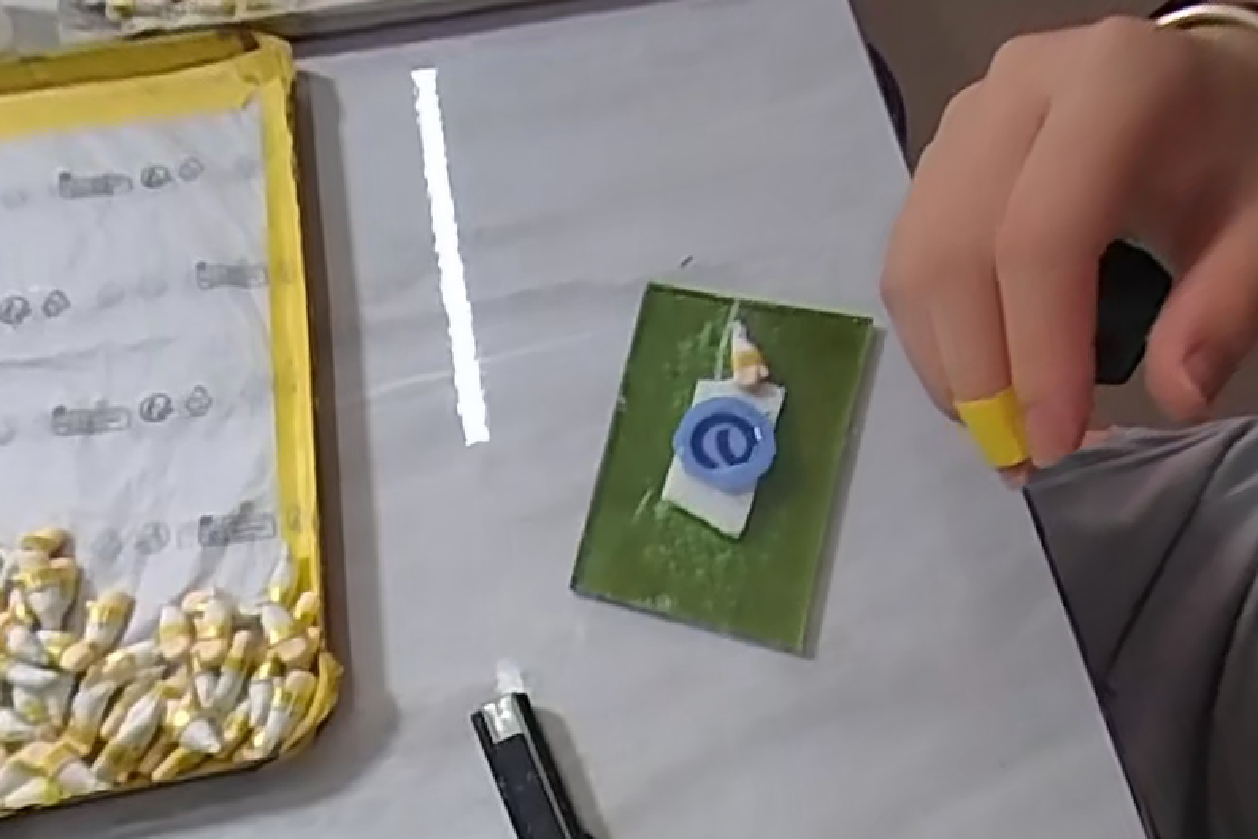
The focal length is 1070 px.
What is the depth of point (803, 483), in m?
0.295
